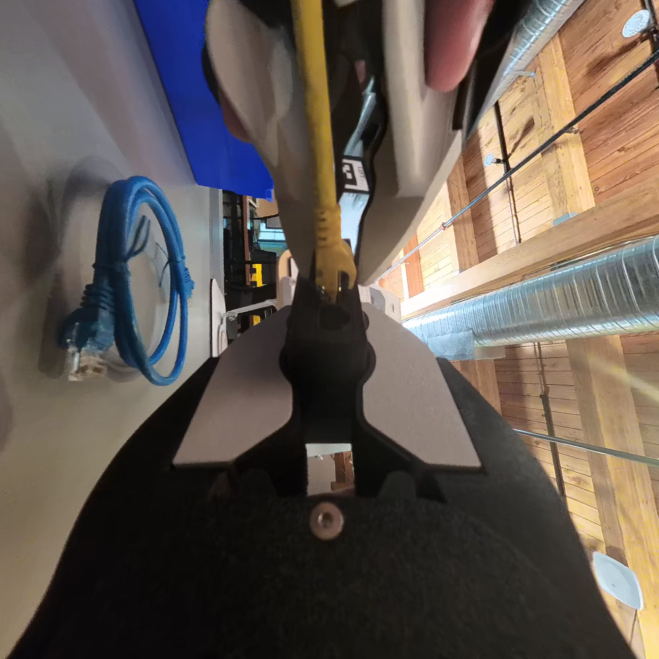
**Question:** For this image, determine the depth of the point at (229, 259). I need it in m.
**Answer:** 2.48

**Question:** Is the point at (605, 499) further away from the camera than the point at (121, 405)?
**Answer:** Yes.

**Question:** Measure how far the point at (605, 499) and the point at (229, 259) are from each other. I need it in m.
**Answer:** 3.43

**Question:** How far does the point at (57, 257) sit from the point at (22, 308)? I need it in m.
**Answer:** 0.03

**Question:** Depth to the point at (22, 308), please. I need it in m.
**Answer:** 0.09

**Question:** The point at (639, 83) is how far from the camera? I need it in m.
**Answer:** 1.98

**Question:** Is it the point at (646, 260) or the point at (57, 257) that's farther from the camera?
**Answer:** point at (646, 260)

